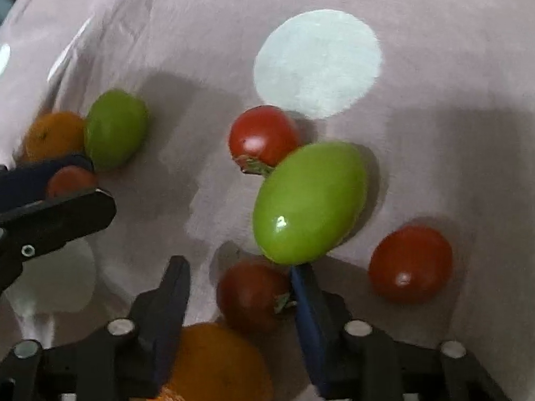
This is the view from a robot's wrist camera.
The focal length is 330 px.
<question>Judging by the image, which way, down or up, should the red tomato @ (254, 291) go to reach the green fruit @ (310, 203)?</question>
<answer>Up</answer>
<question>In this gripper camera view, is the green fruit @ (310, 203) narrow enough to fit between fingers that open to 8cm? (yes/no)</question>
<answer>Yes</answer>
